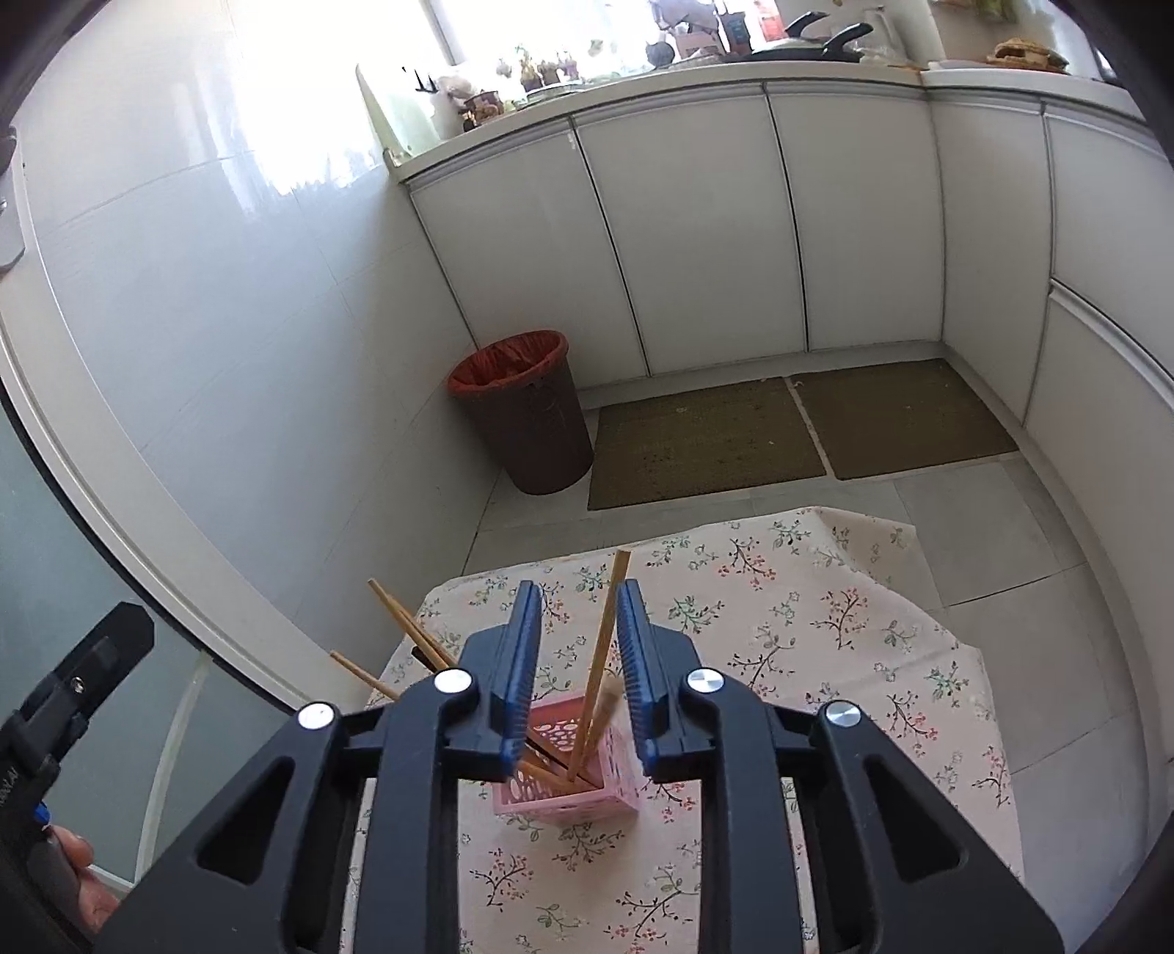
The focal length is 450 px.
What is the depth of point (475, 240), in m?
0.90
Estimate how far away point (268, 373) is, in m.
0.50
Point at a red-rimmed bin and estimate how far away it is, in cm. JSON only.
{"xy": [515, 389], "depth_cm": 83.0}
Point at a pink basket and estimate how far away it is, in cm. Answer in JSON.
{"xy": [519, 796], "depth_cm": 24.0}
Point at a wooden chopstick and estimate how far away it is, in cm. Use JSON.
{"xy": [572, 766], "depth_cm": 26.0}
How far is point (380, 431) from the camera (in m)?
0.73
